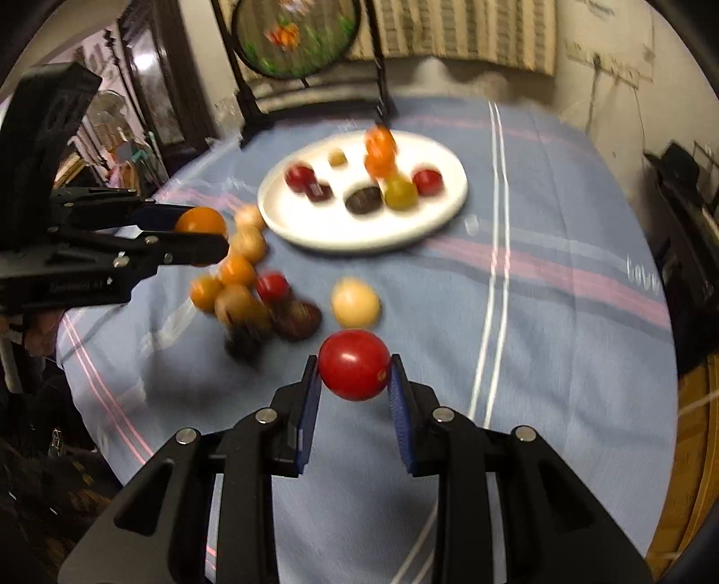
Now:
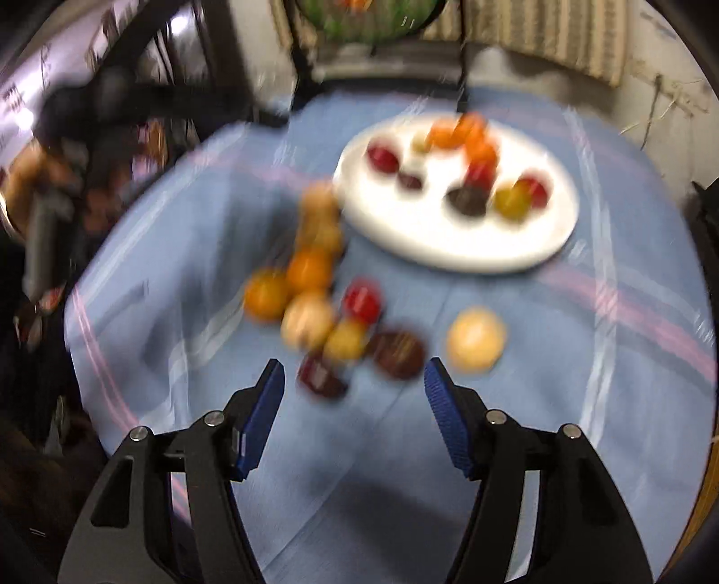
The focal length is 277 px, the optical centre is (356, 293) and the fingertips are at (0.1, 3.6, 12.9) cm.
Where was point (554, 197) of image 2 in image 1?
[441, 183]
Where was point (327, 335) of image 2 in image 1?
[245, 314]
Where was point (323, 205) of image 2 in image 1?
[252, 219]
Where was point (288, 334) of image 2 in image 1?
[219, 315]
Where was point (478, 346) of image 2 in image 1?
[355, 308]
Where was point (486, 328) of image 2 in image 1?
[363, 293]
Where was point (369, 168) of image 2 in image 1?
[287, 186]
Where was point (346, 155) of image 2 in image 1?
[269, 178]
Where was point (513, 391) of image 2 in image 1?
[397, 346]
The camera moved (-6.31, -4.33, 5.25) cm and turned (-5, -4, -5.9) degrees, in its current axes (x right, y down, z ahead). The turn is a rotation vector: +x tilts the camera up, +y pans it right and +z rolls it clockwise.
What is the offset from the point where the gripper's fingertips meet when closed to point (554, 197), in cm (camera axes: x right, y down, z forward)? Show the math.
Same point in image 1: (441, 183)
Lens distortion: too large to triangulate
Depth ≈ 22.5 cm
Right of the camera ≈ 21.1 cm
Down from the camera ≈ -10.2 cm
Offset = (right, down, depth) − fingertips = (21.1, -10.2, 22.5) − (0.1, 3.6, 12.9) = (21.0, -13.8, 9.6) cm
If I closed now, would that point be between the fingertips? no
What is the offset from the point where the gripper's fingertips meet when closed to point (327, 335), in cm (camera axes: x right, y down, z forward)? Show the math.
Same point in image 1: (245, 314)
Lens distortion: too large to triangulate
Depth ≈ 19.1 cm
Right of the camera = (x − centre x) × depth ÷ focal length = (327 − 356) × 19.1 ÷ 277 = -2.0 cm
Down from the camera = (y − centre y) × depth ÷ focal length = (335 − 293) × 19.1 ÷ 277 = 2.9 cm
Offset = (right, down, depth) − fingertips = (-2.0, 2.9, 19.1) − (0.1, 3.6, 12.9) = (-2.1, -0.7, 6.2) cm
If I closed now, would that point be between the fingertips? no
